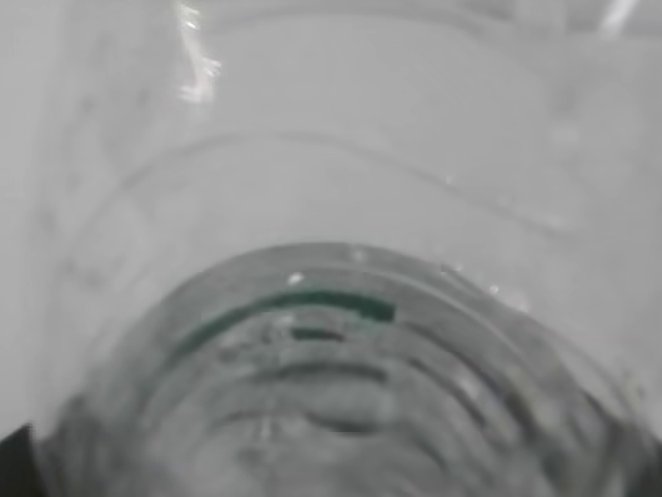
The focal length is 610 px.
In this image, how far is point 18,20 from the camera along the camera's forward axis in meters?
0.32

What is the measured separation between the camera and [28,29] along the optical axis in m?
0.32

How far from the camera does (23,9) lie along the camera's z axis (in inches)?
13.05

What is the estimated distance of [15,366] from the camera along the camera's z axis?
0.17m

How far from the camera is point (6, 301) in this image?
0.18 meters

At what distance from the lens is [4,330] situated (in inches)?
6.99

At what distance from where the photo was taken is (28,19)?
0.32 metres

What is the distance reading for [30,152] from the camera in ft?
0.79
